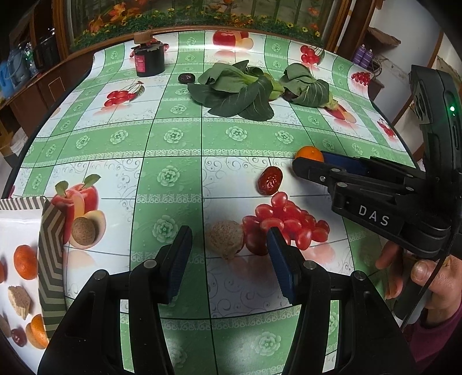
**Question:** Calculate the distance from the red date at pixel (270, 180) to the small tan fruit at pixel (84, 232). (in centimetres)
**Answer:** 15.8cm

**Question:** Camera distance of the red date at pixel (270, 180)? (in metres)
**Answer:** 0.145m.

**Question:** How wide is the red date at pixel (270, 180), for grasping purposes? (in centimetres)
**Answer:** About 1.9cm, judging by the image.

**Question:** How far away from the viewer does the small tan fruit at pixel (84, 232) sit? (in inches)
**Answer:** Somewhere near 3.9in.

